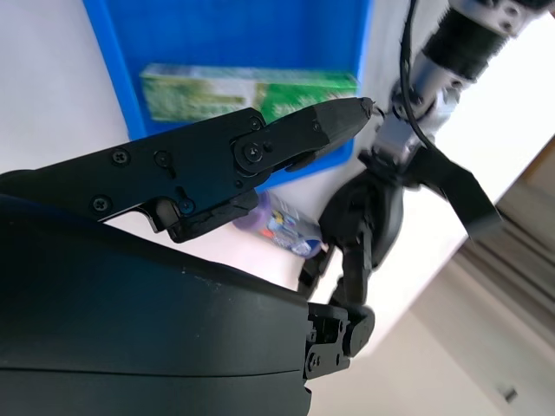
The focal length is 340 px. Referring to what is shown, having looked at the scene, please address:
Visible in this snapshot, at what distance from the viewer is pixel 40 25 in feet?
0.69

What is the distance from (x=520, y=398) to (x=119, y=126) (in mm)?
1845

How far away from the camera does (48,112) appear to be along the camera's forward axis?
0.24m

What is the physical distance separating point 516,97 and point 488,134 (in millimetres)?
63

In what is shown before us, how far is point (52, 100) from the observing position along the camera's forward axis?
0.771 feet

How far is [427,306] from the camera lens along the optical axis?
170.3 cm

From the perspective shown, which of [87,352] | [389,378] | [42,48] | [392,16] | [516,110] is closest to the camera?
[87,352]

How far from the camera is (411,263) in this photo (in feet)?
2.28

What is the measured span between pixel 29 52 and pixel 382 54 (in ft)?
0.99

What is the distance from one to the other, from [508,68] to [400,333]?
138.3 centimetres

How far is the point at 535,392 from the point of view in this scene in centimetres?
145.9

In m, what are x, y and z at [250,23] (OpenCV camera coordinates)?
(-0.028, -0.149, 0.273)

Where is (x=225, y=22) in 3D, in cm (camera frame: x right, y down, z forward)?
(-4.7, -14.5, 26.5)

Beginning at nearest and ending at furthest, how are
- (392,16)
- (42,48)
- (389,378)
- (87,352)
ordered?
(87,352)
(42,48)
(392,16)
(389,378)

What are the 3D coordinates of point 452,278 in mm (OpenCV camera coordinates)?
(909, 378, 1839)

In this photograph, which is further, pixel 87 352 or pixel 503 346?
pixel 503 346

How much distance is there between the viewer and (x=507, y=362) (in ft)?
5.05

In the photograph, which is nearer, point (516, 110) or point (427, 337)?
point (516, 110)

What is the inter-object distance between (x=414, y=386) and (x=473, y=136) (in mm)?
1269

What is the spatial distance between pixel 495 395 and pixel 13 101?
72.09 inches

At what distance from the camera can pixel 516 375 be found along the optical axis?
150.1 cm

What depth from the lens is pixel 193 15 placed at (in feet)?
0.83
